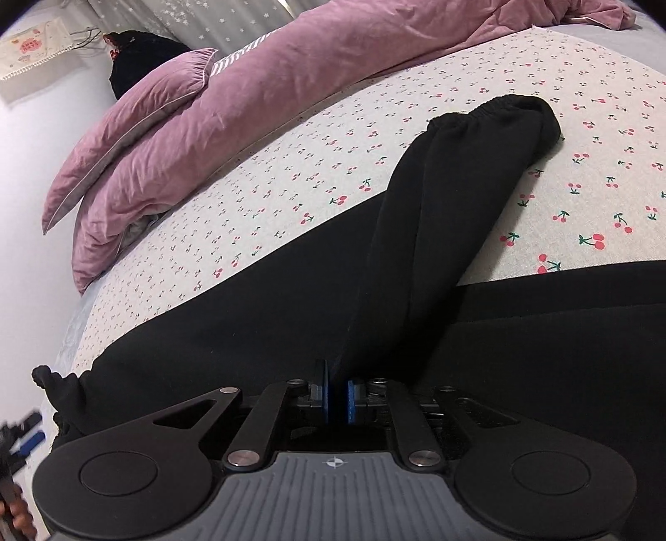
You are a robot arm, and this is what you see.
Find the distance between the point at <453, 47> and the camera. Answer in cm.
40.0 centimeters
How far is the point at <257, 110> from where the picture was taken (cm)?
46.5 centimeters
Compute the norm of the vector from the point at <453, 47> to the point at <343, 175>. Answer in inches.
15.3 inches
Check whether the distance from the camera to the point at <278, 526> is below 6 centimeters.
Yes
